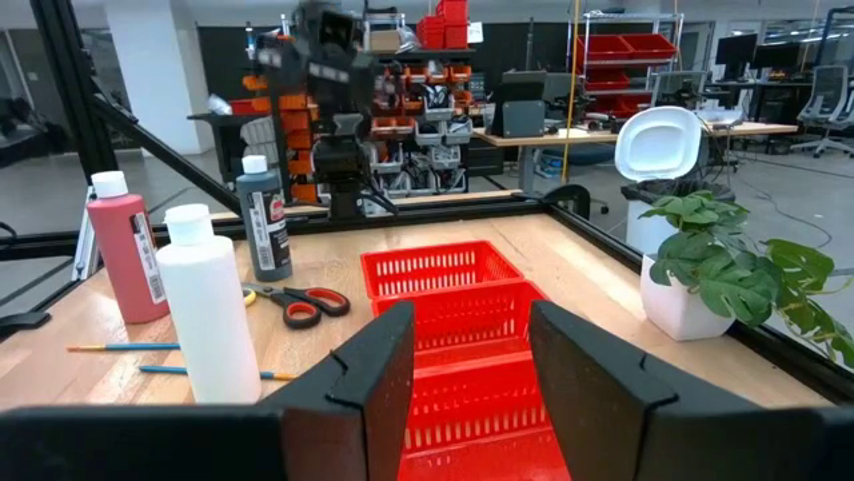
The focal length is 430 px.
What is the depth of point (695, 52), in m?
4.667
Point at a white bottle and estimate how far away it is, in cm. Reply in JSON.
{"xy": [196, 262], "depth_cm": 28.8}
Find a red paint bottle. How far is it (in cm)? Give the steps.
Pixel: (116, 211)
Edges: (106, 173), (148, 321)
Apparent size = √((148 − 106)² + (321 − 173)²) = 154 px
True size ≈ 16.2 cm
Depth = focal length × true size / apparent size = 430 × 16.2 / 154 = 45.2 cm
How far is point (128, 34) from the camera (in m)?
3.815
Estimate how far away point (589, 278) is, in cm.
53.9
